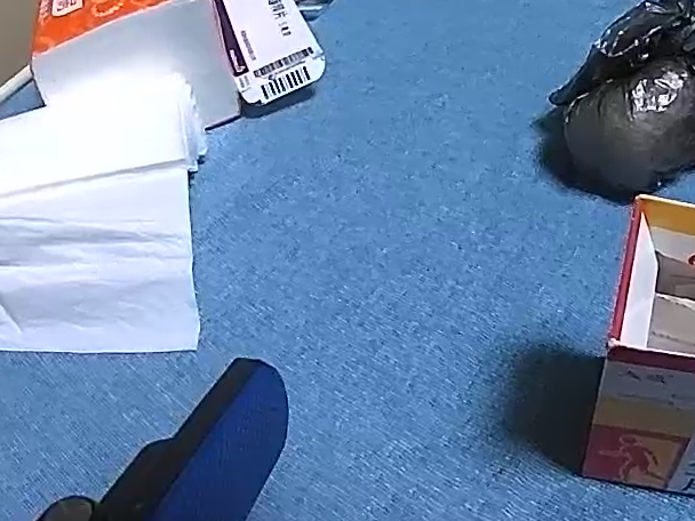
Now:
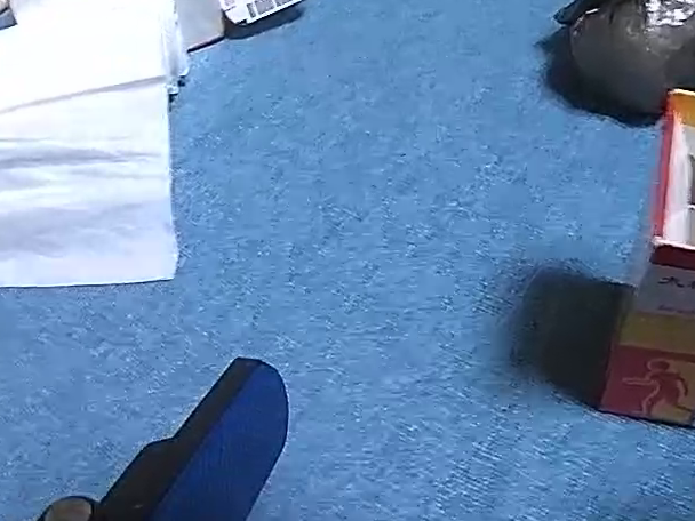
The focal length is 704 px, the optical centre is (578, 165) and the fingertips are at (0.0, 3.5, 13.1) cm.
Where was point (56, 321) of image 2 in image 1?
[91, 386]
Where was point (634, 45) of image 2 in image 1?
[621, 131]
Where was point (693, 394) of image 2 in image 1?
[662, 465]
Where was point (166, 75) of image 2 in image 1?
[185, 157]
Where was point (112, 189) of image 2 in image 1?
[139, 267]
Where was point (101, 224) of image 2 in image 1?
[129, 298]
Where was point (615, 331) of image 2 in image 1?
[594, 407]
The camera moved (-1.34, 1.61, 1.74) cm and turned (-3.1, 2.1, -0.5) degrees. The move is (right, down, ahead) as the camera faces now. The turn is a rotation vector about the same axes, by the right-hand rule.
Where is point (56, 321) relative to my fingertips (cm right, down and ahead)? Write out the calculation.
In image 1: (91, 386)
Lens distortion: too large to triangulate
Depth by eye: about 18.0 cm
Right of the camera: about -17.1 cm
Down from the camera: about 5.1 cm
From the fingertips = (right, down, depth) - fingertips = (-17.1, 5.1, 18.0) - (0.0, 3.5, 13.1) = (-17.1, 1.6, 4.9) cm
Between the fingers? no
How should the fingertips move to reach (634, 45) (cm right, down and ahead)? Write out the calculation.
In image 1: (621, 131)
Lens distortion: small
Without the rotation = (621, 131) rotated by (3.1, -2.1, 0.5) degrees = (596, 93)
Disparity in y = 93 - 45 = 48 px
Pixels from centre = 93 - 165 = -72 px
Depth = (focal length * move down - pixels from centre * move ahead) / disparity = (704 * 1.61 - (-72) * 1.74) / 48 = (1133.44 - (-125.28)) / 48 = 1258.72 / 48 = 26.2 cm
Right of the camera = (x - centre x) * depth / focal length = (634 - 578) * 26.2 / 704 = 2.1 cm
Down from the camera = (y - centre y) * depth / focal length = (45 - 165) * 26.2 / 704 = -4.5 cm
From the fingertips = (right, down, depth) - fingertips = (2.1, -4.5, 26.2) - (0.0, 3.5, 13.1) = (2.1, -8.0, 13.1) cm
Between the fingers? no
